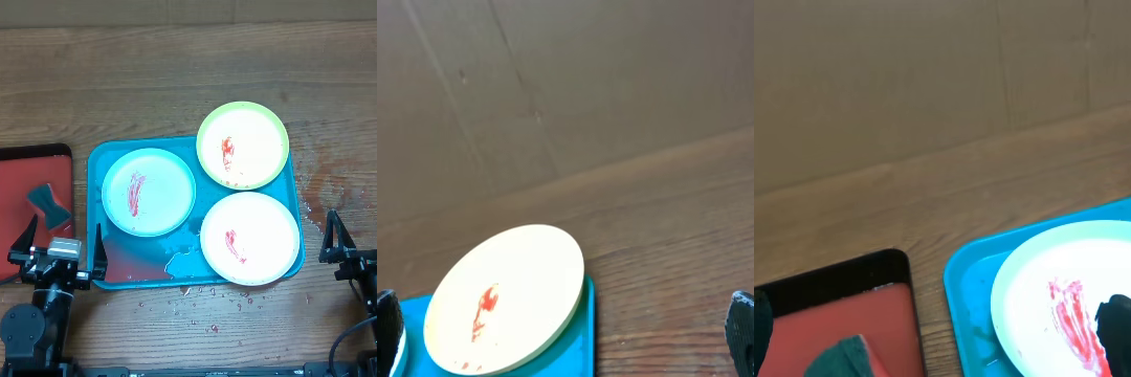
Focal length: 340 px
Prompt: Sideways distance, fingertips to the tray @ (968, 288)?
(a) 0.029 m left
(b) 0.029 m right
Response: (b)

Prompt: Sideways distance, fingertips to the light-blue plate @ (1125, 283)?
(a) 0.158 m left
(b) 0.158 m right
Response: (b)

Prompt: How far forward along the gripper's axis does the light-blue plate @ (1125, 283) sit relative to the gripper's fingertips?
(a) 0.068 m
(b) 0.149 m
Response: (b)

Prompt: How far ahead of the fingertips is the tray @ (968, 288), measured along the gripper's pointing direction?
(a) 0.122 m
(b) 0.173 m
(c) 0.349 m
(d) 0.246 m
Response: (b)

